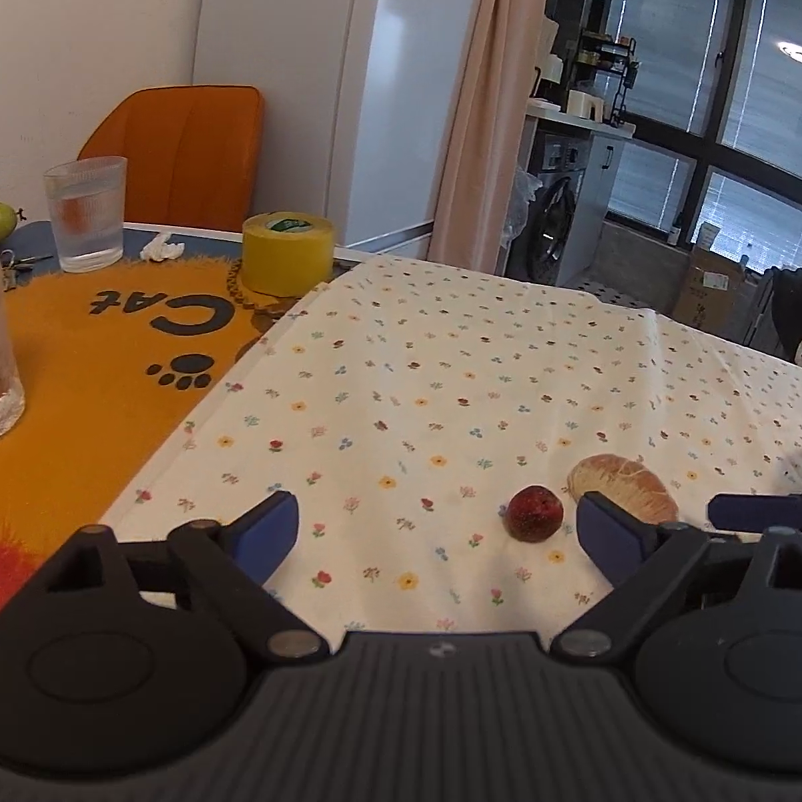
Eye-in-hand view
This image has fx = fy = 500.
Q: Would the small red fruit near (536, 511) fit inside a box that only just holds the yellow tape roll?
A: yes
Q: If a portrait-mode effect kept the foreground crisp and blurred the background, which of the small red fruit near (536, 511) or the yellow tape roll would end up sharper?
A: the small red fruit
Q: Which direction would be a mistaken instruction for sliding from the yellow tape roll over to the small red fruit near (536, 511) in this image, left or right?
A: left
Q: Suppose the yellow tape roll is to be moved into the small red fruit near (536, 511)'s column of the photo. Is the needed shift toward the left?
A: no
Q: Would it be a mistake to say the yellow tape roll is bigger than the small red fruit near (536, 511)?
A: no
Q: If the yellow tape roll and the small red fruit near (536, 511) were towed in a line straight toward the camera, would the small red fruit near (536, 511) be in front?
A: yes
